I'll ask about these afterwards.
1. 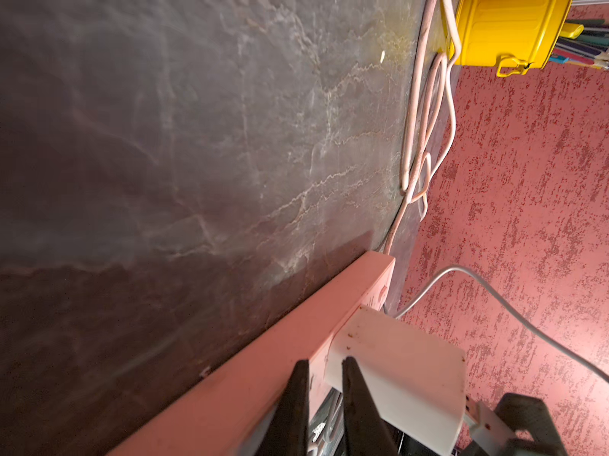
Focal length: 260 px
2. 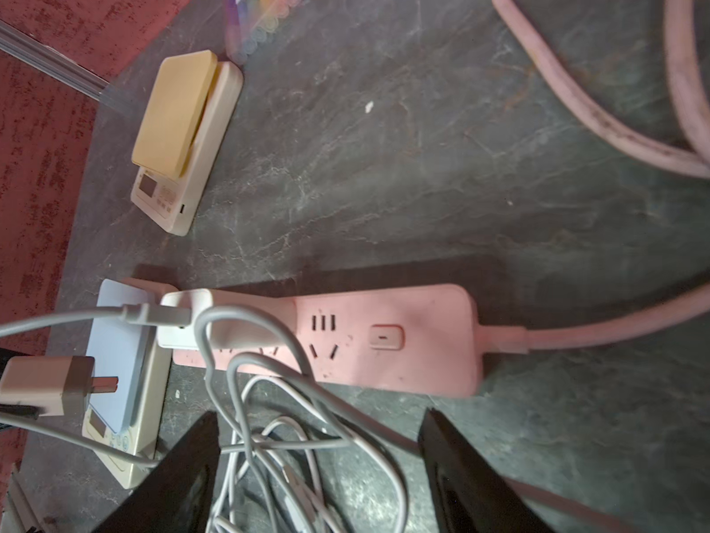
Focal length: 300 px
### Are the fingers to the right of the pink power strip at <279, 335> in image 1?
Yes

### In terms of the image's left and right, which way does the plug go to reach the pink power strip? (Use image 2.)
Right

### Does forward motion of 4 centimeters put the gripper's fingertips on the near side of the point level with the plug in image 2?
Yes

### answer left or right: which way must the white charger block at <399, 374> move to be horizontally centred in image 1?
Left

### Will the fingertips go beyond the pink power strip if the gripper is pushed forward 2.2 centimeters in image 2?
No

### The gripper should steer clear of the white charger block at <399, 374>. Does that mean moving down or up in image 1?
Up

